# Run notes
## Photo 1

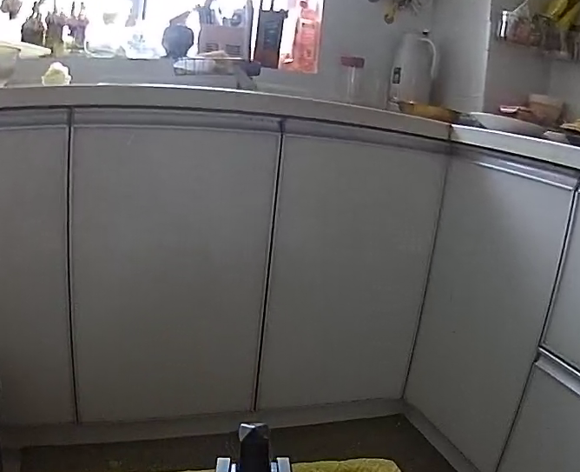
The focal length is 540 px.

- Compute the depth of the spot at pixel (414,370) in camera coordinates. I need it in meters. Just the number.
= 1.291
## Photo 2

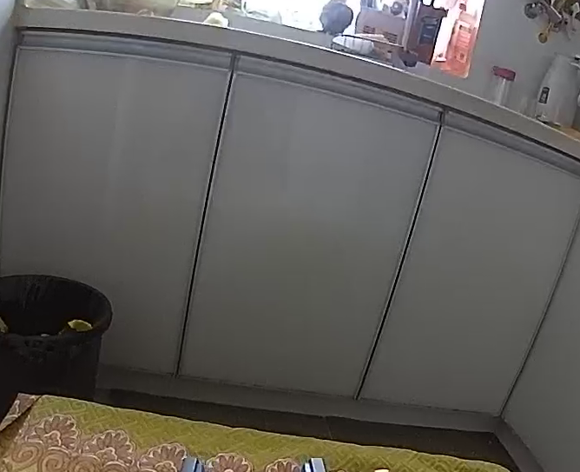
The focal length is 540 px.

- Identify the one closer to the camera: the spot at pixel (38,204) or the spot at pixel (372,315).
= spot at pixel (38,204)
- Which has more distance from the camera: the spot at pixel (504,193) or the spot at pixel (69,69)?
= spot at pixel (504,193)
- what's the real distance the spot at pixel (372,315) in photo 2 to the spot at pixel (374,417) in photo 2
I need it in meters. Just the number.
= 0.266
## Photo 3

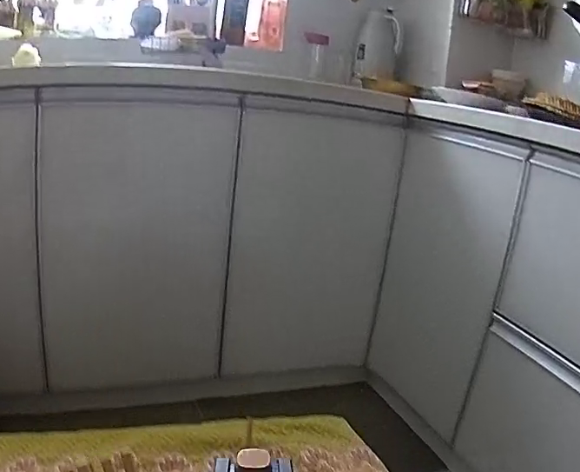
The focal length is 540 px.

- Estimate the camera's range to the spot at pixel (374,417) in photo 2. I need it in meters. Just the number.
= 1.178
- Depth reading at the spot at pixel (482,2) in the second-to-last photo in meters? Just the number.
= 1.476
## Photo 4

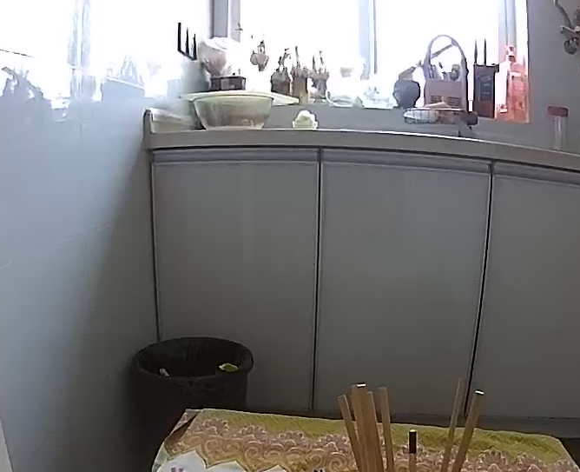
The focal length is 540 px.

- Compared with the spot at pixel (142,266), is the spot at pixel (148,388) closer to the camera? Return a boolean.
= True
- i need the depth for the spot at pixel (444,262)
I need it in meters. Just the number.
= 1.233
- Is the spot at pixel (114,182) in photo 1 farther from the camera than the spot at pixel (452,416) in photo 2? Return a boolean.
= False
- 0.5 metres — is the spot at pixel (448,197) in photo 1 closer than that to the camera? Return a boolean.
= False
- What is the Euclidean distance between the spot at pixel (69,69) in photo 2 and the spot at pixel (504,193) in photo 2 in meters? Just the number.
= 0.872
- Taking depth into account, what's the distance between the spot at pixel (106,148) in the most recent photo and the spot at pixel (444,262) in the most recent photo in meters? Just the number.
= 0.791
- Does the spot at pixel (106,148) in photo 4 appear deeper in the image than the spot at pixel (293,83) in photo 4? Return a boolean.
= False
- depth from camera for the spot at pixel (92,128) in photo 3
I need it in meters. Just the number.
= 0.964
